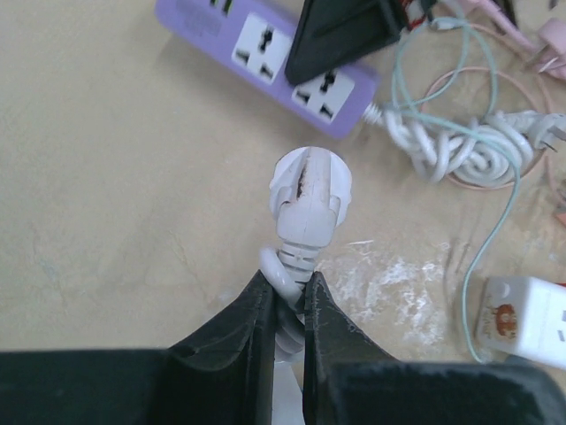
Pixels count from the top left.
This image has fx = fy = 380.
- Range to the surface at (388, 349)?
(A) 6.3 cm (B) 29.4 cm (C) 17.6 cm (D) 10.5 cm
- (B) 29.4 cm
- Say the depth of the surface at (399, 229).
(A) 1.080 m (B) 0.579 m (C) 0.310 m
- (C) 0.310 m
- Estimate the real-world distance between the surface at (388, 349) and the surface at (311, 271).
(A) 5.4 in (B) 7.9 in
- (B) 7.9 in
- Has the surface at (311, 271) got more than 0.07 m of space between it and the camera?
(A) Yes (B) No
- (A) Yes
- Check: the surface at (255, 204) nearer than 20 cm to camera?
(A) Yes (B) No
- (B) No
